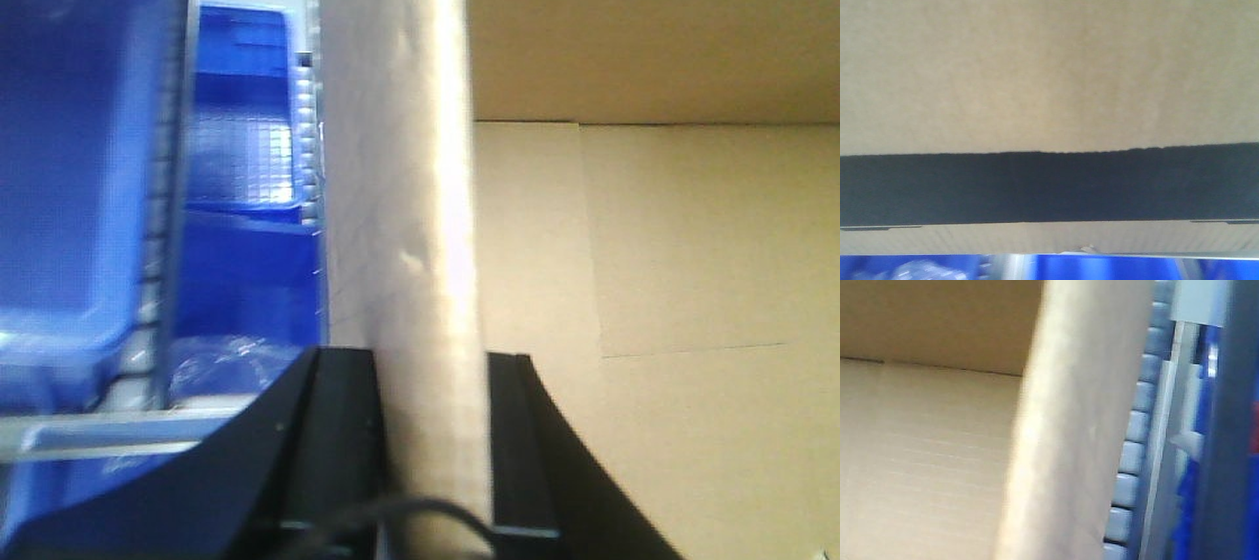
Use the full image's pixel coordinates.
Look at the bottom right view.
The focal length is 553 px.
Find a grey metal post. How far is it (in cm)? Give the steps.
Location: (1227, 473)
Edges: (1200, 465), (1249, 468)
Size in pixels = sqrt((1249 - 1200)^2 + (468 - 465)^2) = 49 px
Physical size: about 3.6 cm
Depth = focal length * physical size / size in pixels = 553 * 3.6 / 49 = 40.6 cm
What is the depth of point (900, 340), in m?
0.31
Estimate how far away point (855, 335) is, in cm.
31.6
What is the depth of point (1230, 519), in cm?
40.6
